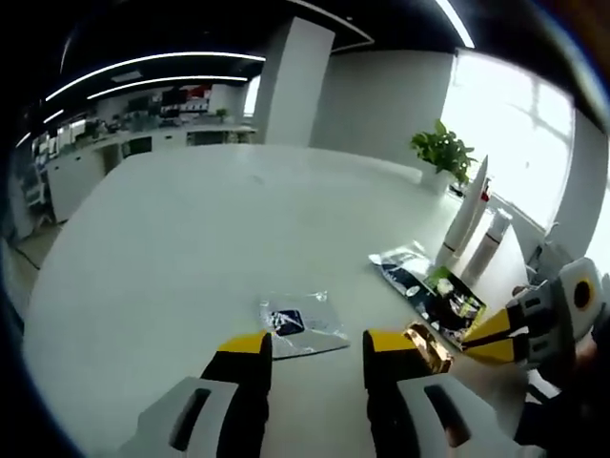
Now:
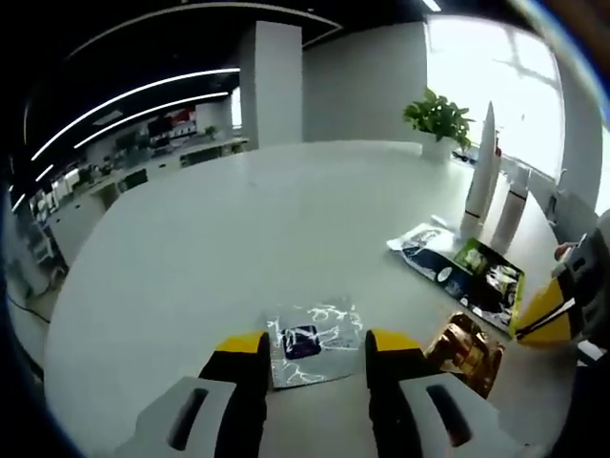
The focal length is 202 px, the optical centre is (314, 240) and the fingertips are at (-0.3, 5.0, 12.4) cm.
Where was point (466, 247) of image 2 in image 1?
[437, 274]
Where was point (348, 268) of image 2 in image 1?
[333, 271]
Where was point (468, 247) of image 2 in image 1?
[439, 274]
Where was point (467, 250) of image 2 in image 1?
[438, 277]
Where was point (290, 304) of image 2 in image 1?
[281, 293]
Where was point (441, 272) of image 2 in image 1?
[410, 289]
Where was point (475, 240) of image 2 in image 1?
[446, 270]
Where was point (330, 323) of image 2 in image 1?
[312, 311]
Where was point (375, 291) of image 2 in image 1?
[352, 293]
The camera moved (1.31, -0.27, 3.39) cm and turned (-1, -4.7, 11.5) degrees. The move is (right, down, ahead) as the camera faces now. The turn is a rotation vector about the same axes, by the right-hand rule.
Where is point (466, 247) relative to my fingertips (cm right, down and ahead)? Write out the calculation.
In image 1: (437, 274)
Lens distortion: too large to triangulate
Depth by eye ≈ 18.9 cm
Right of the camera ≈ 17.9 cm
Down from the camera ≈ 0.8 cm
Offset = (right, down, depth) − fingertips = (17.9, 0.8, 18.9) − (-0.3, 5.0, 12.4) = (18.2, -4.2, 6.5) cm
Would the fingertips close on that exact spot? no
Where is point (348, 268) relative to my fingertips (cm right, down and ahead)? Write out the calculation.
In image 1: (333, 271)
Lens distortion: small
Corrected for the turn = (333, 271) rotated by (1, 4.7, -11.5) degrees = (355, 262)
Disparity in x = 355 − 348 = 7 px, too small to triangulate
Depth by eye ≈ 18.1 cm
Right of the camera = (x − centre x) × depth / focal length = (348 − 314) × 18.1 / 202 = 3.0 cm
Down from the camera = (y − centre y) × depth / focal length = (268 − 240) × 18.1 / 202 = 2.5 cm
Offset = (right, down, depth) − fingertips = (3.0, 2.5, 18.1) − (-0.3, 5.0, 12.4) = (3.3, -2.5, 5.7) cm
Would the fingertips close on that exact spot? no
